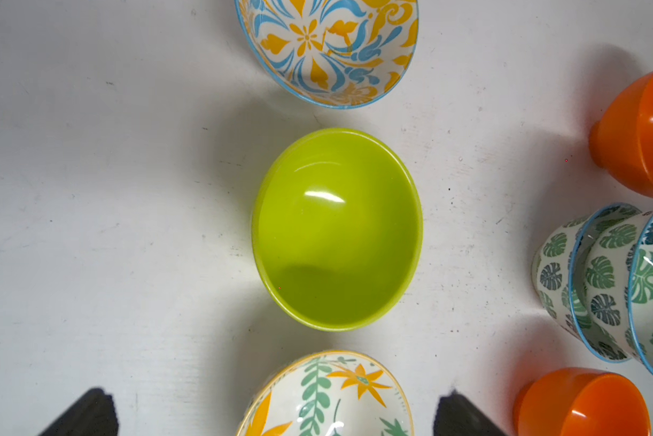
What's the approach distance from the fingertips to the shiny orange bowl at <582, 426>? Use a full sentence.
The forward distance from the fingertips along the gripper's axis to the shiny orange bowl at <582, 426> is 13.8 centimetres.
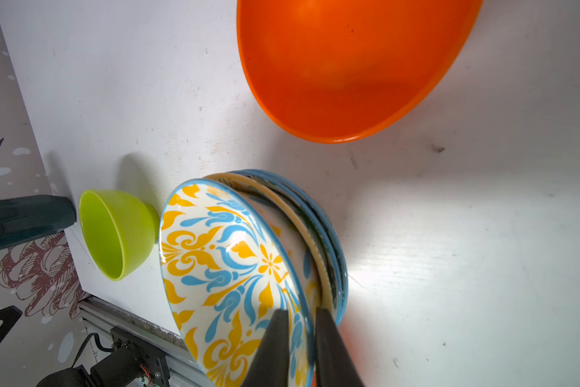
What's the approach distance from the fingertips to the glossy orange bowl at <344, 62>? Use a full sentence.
The forward distance from the fingertips along the gripper's axis to the glossy orange bowl at <344, 62> is 10.0 centimetres.
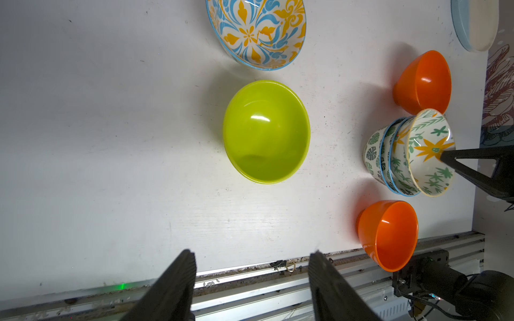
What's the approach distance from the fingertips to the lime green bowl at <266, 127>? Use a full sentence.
The forward distance from the fingertips along the gripper's axis to the lime green bowl at <266, 127> is 18.1 centimetres.
